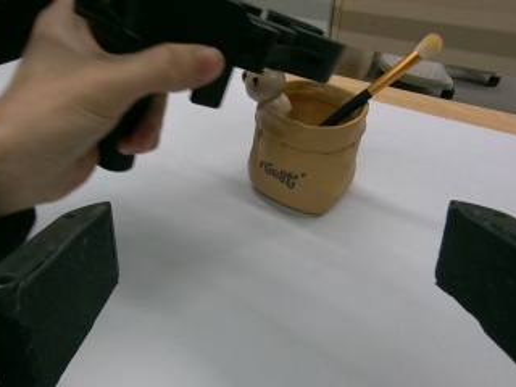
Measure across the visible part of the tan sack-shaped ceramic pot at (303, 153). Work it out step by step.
Real size ≈ 7.3 cm
Opposite edges: (255, 133), (355, 158)
Size in pixels = √((355 − 255)² + (158 − 133)²) = 103 px
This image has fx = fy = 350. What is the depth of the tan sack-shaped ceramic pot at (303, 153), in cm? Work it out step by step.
Distance = focal length × real size / size in pixels = 350 × 7.3 / 103 = 24.8 cm
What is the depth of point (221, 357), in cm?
18.6
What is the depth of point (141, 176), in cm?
31.1
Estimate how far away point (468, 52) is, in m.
1.219
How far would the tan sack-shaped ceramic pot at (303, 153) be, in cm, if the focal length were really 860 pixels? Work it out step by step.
Distance = focal length × real size / size in pixels = 860 × 7.3 / 103 = 61.0 cm
